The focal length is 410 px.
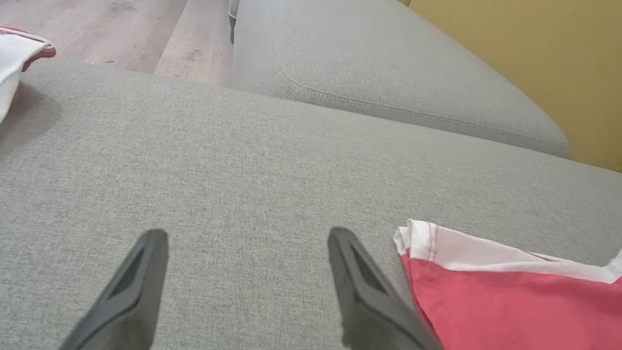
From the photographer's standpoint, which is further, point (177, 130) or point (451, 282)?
point (177, 130)

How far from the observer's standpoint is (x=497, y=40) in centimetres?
111.5

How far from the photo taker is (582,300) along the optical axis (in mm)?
259

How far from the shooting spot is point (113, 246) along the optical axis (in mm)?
202

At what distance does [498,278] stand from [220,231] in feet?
0.56

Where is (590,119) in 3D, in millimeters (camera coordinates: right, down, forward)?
(502, -99, 815)

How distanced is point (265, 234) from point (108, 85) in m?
0.23

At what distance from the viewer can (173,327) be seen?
177 millimetres

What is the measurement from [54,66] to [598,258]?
1.597ft

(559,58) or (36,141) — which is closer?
(36,141)

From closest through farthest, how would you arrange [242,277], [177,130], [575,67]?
[242,277], [177,130], [575,67]

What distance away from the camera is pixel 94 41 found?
1403 millimetres

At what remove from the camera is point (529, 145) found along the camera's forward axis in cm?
73.5

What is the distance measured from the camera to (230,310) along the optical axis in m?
0.19

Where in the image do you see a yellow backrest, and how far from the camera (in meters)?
[586,25], 0.875 meters

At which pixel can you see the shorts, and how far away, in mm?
[586, 341], 235 mm

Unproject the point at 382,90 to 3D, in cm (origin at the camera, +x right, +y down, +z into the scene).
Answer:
(10.8, -13.1, 66.8)

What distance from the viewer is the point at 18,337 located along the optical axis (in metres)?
0.15

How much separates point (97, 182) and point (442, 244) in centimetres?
21.7
